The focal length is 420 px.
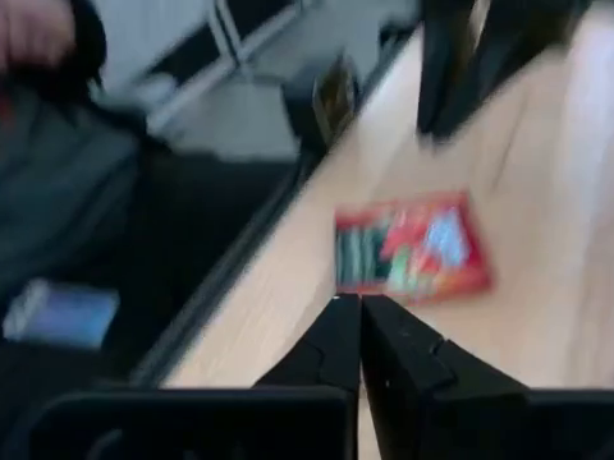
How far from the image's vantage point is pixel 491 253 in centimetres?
21.1

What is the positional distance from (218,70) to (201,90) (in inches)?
8.36

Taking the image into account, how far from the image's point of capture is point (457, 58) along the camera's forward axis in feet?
0.660

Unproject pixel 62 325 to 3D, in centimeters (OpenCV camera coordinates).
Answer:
(-31.2, 12.1, 53.7)

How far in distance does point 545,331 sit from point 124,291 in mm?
511

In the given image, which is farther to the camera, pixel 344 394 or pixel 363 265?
pixel 363 265

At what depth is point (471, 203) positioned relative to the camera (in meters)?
0.236

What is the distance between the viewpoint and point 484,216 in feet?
0.749

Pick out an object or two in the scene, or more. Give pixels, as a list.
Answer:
- person (22, 141)

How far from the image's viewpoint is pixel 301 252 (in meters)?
0.244

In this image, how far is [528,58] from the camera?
0.188 metres

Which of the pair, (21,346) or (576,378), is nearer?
(576,378)

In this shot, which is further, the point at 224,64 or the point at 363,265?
the point at 224,64

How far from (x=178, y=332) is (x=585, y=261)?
209mm

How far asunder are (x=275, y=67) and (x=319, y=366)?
2382mm

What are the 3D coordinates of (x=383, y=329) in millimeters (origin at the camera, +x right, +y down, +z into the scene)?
(15, 19, 81)

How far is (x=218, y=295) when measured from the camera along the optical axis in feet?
0.782

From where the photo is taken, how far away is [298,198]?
0.277 metres
